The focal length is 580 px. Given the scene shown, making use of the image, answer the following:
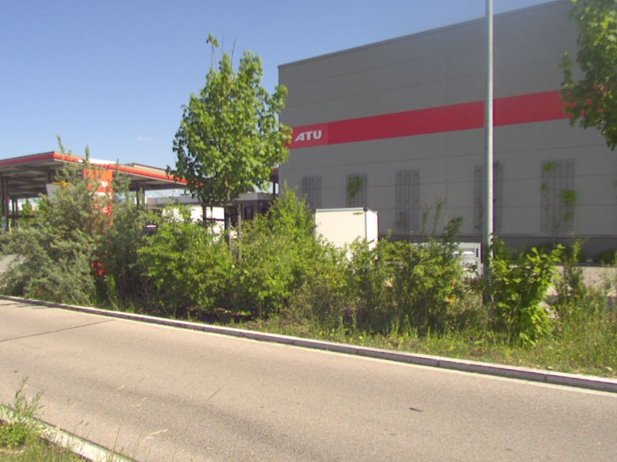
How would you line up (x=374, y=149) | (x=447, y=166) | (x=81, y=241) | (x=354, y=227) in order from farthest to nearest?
(x=374, y=149)
(x=447, y=166)
(x=354, y=227)
(x=81, y=241)

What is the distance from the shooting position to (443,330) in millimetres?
8008

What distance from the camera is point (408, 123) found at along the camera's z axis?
2519cm

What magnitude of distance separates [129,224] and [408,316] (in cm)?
722

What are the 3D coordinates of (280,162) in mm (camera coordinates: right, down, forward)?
(-600, -1368, 12019)

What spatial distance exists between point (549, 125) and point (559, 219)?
325 cm

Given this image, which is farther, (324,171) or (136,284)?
(324,171)

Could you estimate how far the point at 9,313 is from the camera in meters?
11.2

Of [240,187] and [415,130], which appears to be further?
[415,130]

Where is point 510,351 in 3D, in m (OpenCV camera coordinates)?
(2.29, 1.35, 7.03)

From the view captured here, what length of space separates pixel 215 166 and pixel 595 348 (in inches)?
260

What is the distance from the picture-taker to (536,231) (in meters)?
22.3

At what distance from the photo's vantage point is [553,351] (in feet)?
22.9

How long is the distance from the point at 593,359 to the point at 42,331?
7.75 m

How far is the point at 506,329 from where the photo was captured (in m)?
8.45

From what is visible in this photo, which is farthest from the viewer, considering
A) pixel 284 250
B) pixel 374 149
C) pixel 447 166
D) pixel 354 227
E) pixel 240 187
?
pixel 374 149

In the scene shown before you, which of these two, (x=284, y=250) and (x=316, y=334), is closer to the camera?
(x=316, y=334)

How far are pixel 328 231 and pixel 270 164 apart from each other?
3.16m

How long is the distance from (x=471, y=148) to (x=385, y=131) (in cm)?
378

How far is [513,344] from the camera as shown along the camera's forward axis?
718 cm

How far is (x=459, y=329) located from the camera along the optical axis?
27.5 ft

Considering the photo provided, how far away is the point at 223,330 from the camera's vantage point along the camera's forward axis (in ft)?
27.9

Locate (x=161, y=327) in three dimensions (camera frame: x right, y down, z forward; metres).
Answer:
(-2.38, 1.51, 9.11)
